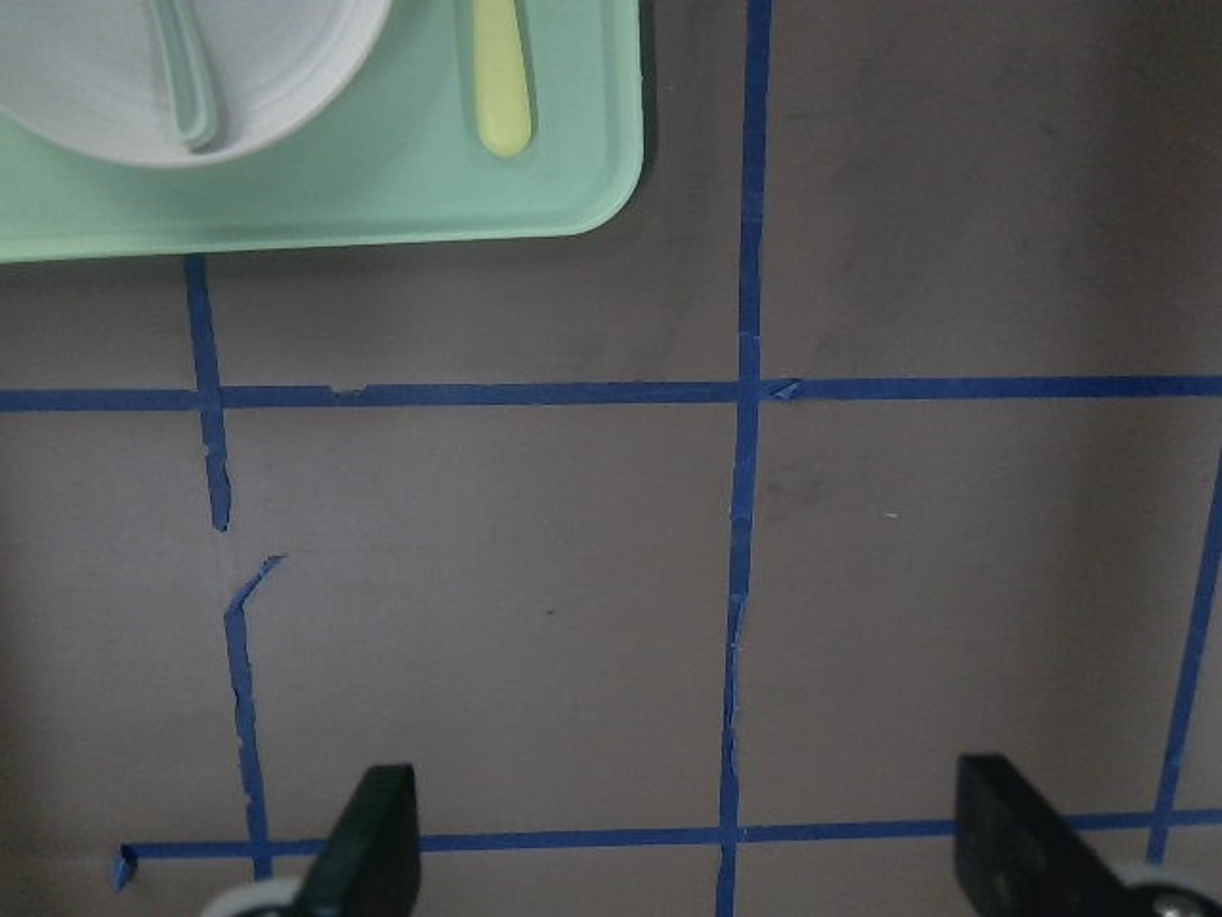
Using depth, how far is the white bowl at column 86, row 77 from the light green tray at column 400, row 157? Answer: Approximately 129 mm.
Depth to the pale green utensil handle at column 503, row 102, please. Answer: Approximately 365 mm.
